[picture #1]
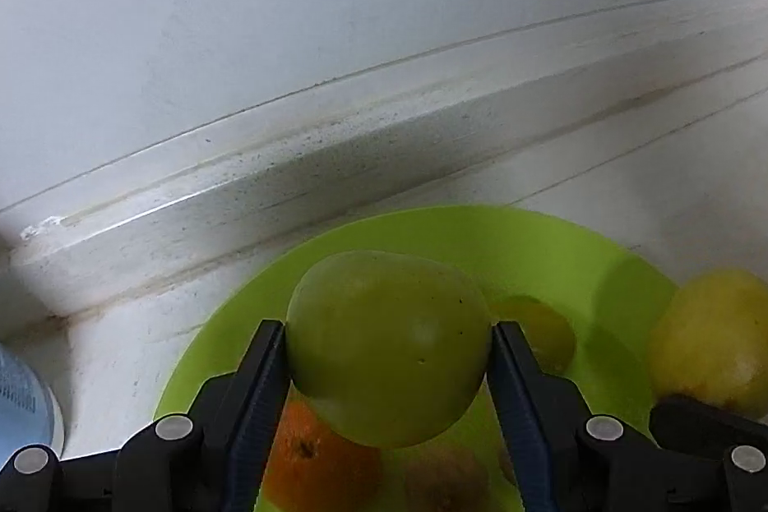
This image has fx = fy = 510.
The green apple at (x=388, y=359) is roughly 4 centimetres across.
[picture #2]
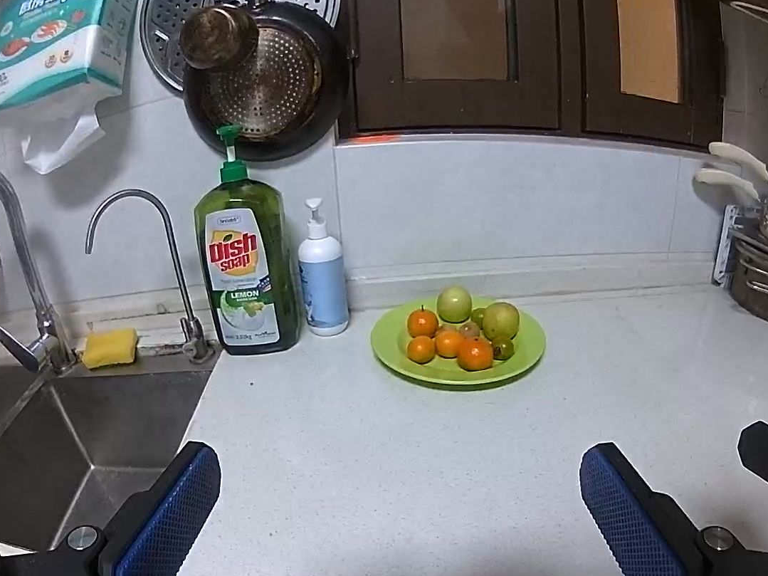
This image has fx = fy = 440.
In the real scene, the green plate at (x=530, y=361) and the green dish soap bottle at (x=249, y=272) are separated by 35 centimetres, point to point.
